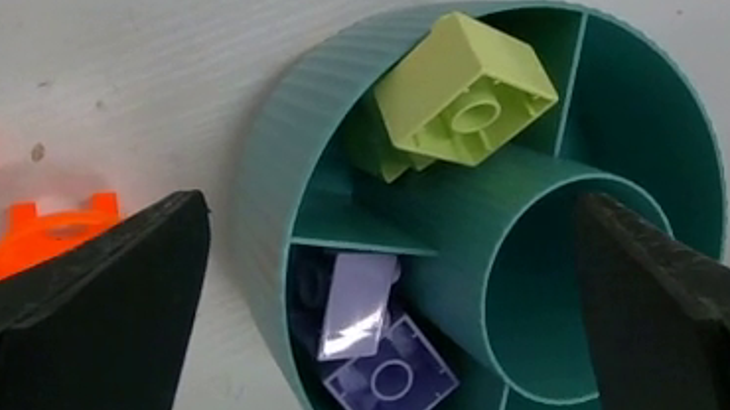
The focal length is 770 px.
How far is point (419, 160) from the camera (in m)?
0.215
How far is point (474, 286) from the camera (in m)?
0.190
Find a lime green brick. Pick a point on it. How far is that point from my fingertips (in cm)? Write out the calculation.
Where the fingertips would meet: pixel (383, 209), depth ≈ 14.9 cm
Lime green brick: pixel (472, 85), depth ≈ 19.1 cm
Forward = object depth - fingertip depth = 19.1 - 14.9 = 4.2 cm
Right of the fingertips ≈ 2.0 cm
Down from the fingertips ≈ -2.6 cm
Straight-line distance = sqrt(forward^2 + right^2 + down^2) = sqrt(4.2^2 + 2.0^2 + (-2.6)^2) = 5.3 cm
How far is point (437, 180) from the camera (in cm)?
21.8
